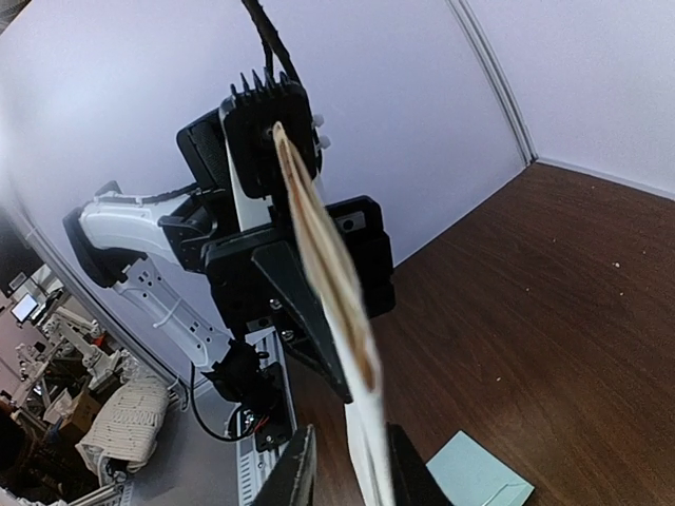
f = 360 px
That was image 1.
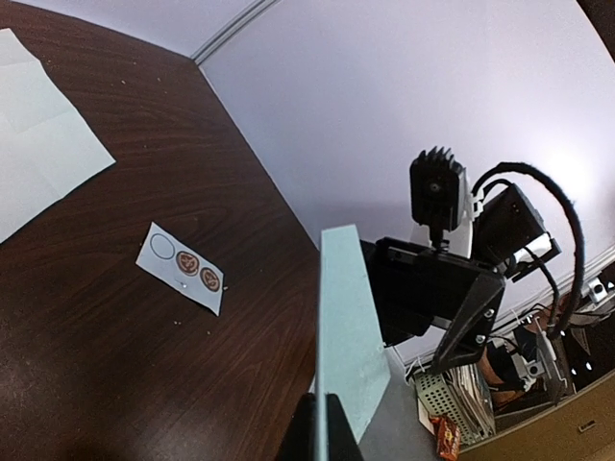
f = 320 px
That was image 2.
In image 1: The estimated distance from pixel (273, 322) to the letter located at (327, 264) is 6.4 centimetres.
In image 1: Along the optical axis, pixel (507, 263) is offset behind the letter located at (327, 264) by 40.1 centimetres.
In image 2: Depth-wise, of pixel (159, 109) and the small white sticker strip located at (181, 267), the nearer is the small white sticker strip located at (181, 267).
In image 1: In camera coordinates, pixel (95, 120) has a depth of 53.2 centimetres.
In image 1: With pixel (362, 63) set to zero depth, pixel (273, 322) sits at -43.8 centimetres.
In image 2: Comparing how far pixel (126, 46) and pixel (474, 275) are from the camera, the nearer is pixel (474, 275).
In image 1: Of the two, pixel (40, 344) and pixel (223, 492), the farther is pixel (40, 344).
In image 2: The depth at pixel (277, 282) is 50.8 centimetres.
